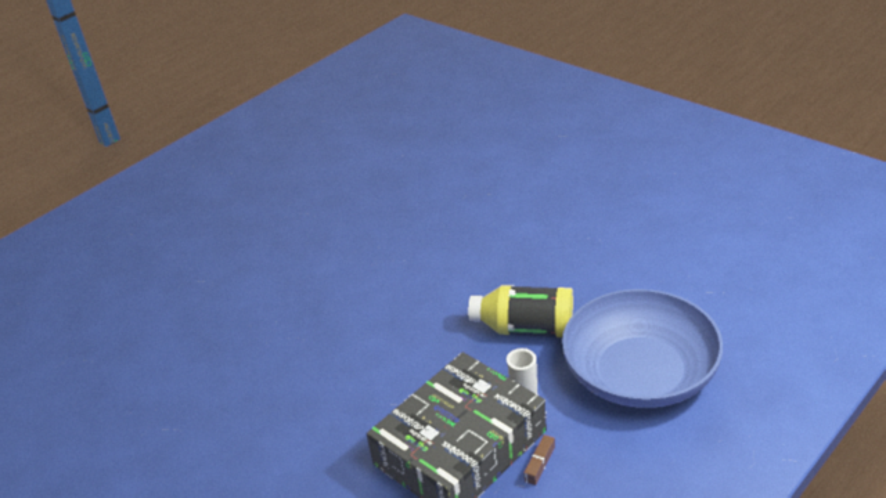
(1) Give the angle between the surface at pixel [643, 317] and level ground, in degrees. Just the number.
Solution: 38
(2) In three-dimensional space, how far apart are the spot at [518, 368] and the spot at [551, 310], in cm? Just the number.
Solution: 10.3
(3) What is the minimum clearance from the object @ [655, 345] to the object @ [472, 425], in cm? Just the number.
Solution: 5.2
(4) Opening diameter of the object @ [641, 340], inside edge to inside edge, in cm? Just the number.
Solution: 16.5
